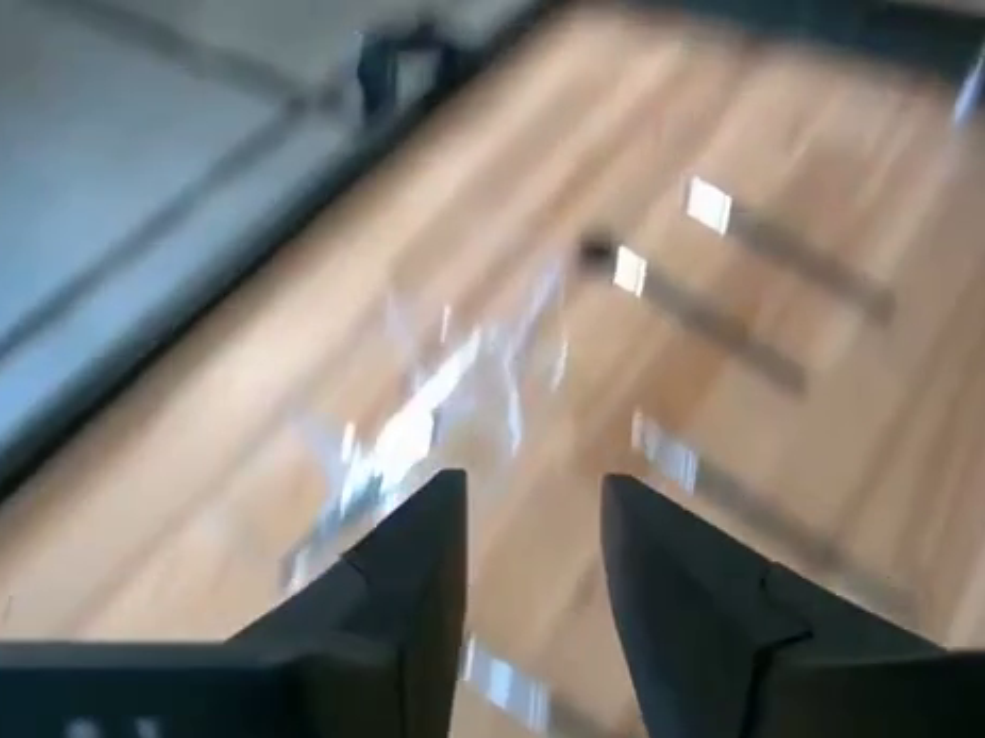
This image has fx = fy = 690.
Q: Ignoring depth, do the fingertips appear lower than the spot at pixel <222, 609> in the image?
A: No
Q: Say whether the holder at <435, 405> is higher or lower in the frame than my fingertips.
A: Higher
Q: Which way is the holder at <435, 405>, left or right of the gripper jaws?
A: Left
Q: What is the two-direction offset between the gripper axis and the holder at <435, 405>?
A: 37 mm to the left and 78 mm down
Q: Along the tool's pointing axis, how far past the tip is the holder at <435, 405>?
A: Around 245 mm
